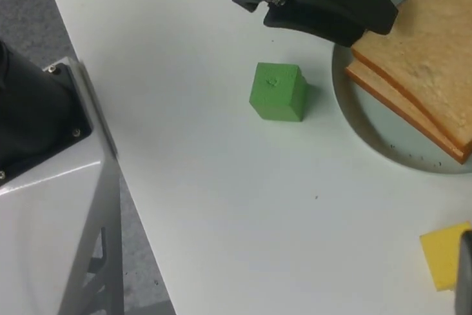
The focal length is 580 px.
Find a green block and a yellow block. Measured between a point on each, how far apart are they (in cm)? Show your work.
Green block: pixel (280, 85), depth: about 44.8 cm
Yellow block: pixel (441, 242), depth: about 37.9 cm
Offset across the image: about 15.3 cm
Depth offset = 44.8 - 37.9 = 6.9 cm
Total distance = sqrt(offset across the image^2 + depth offset^2) = sqrt(15.3^2 + 6.9^2) = 16.8 cm
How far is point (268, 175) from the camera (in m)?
0.461
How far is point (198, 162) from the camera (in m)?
0.479
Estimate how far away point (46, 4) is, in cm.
157.1
